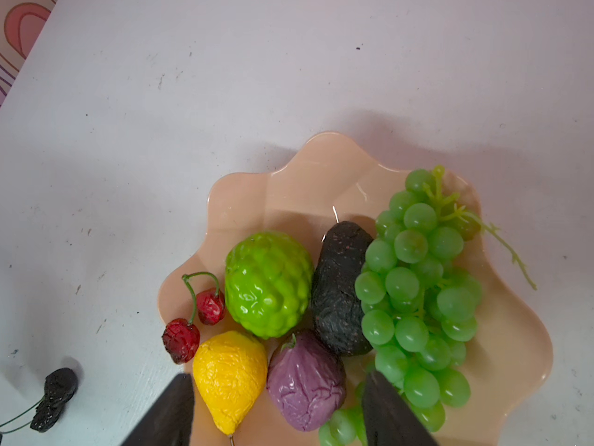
Moving the dark avocado over to the yellow fruit located at (230, 377) requires a horizontal shift in the frame to the left.
In this shot, the vertical image direction of the bumpy lime-green ball located at (268, 283) with respect to the peach-pink fruit bowl located at (298, 193) is down.
In image terms, the vertical direction the yellow fruit located at (230, 377) must move to reach the dark avocado is up.
For the purple bumpy ball located at (305, 380) versus the dark avocado in the camera frame, the vertical direction is down.
